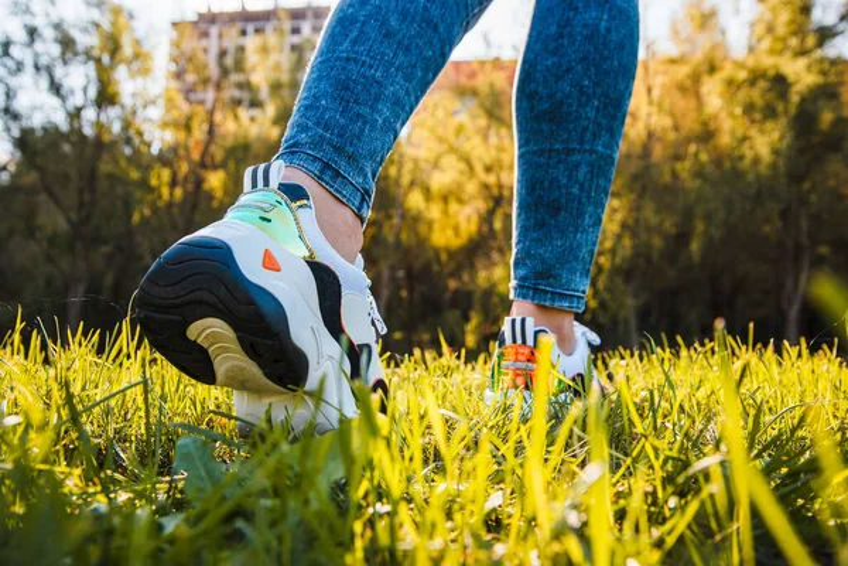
Estimate the distance between the camera and the shoe outsole tread located at [221, 300].
[A] 49.5 centimeters [B] 78.2 centimeters

B

What's the depth of the denim cuff located at [330, 180] in this frame?
[A] 88.8 centimeters [B] 48.7 centimeters

A

Pixel [313, 200] is how far from the camera?
[A] 88.5 centimeters [B] 371.7 centimeters [C] 181.4 centimeters [D] 761.7 centimeters

A

If you measured straight from the denim cuff located at [330, 180] to the white sneaker located at [266, 309] with a ruler, what would you get?
[A] 27.1 centimeters [B] 14.9 centimeters

B

Of pixel [563, 319] and pixel [296, 180], which sits deeper in the scene?
[A] pixel [296, 180] [B] pixel [563, 319]

B

What's the depth of the white sneaker located at [266, 309] in this frame?
[A] 378.4 centimeters [B] 224.3 centimeters [C] 133.0 centimeters [D] 78.8 centimeters

D

